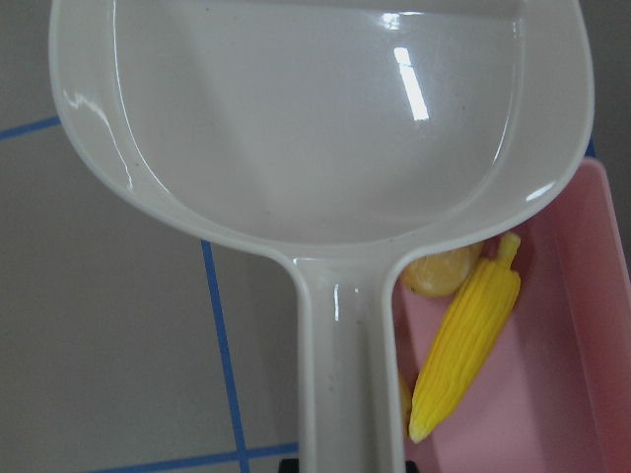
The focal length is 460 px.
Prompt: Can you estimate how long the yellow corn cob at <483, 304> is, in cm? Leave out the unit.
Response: 21.5

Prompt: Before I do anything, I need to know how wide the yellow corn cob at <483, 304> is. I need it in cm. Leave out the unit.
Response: 4.8

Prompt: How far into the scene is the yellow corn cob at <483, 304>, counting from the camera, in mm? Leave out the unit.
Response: 428

